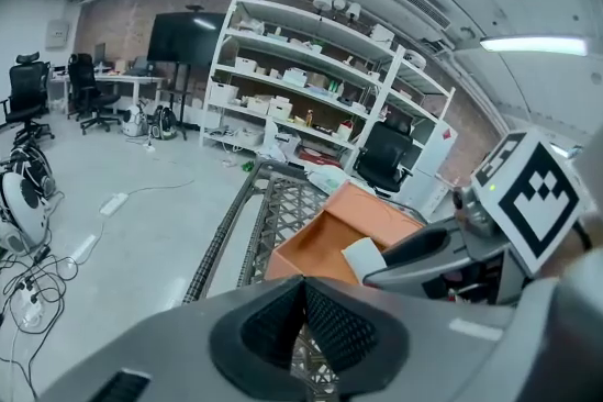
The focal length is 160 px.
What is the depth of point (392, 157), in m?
1.845
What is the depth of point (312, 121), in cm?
234.3
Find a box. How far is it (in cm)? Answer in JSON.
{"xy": [328, 238], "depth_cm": 25.6}
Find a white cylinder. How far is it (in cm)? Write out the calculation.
Location: (364, 255)
Opposite edges: (350, 267), (378, 250)
Size in the image = sqrt((378 - 350)^2 + (267 - 250)^2) = 33 px
True size: about 3.3 cm
Depth = focal length * true size / size in the image = 160 * 3.3 / 33 = 16.0 cm
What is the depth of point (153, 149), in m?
1.466
